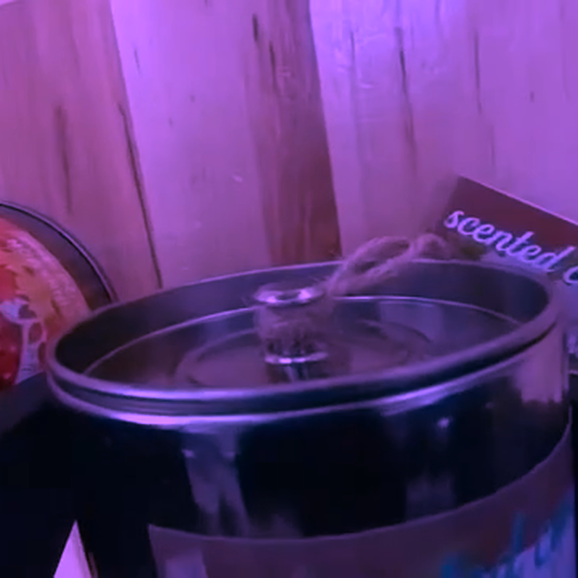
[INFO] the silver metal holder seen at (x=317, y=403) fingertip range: 5 centimetres
